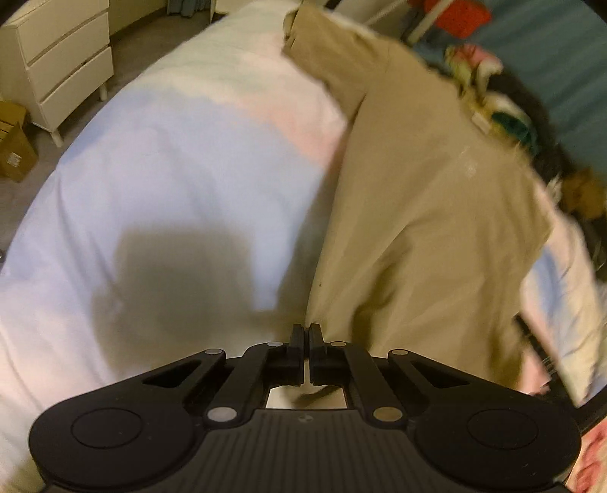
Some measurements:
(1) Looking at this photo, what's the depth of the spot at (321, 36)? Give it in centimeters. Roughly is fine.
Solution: about 31 cm
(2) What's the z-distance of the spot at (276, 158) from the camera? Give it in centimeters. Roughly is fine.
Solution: about 27 cm
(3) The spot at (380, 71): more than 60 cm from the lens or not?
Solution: no
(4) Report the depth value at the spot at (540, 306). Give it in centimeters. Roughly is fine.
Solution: about 41 cm
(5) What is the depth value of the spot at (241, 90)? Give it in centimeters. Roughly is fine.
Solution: about 27 cm
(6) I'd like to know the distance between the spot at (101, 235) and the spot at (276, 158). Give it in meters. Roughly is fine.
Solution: about 0.18 m
